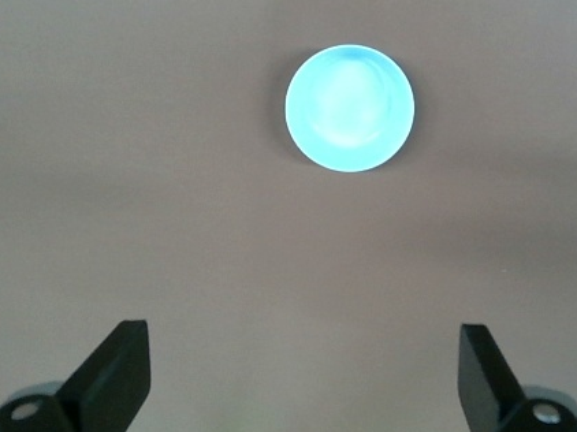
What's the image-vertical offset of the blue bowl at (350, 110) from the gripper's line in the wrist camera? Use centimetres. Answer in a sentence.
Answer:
You need 5.1 centimeters up.
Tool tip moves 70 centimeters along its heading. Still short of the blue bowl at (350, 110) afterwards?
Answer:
nope
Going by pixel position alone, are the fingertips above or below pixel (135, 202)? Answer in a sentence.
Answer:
In the 2D image, the fingertips are below pixel (135, 202).
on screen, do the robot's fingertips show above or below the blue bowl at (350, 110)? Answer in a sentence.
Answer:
The robot's fingertips appear below the blue bowl at (350, 110) in the 2D image.
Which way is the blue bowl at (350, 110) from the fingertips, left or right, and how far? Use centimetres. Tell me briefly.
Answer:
Just about 2.1 centimeters to the right.
